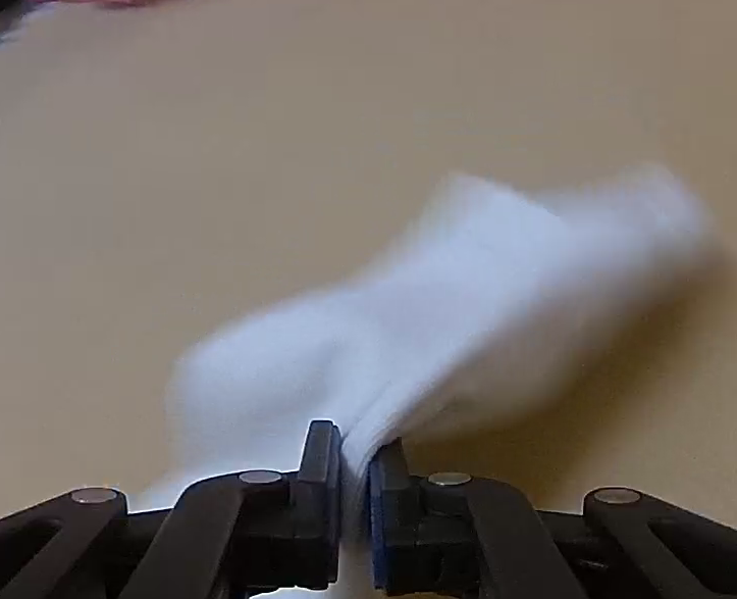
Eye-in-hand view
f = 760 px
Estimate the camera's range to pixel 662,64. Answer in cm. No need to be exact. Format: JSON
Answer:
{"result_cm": 27}
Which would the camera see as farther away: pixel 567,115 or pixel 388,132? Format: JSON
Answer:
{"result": "pixel 388,132"}
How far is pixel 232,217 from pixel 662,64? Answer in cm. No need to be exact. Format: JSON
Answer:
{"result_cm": 19}
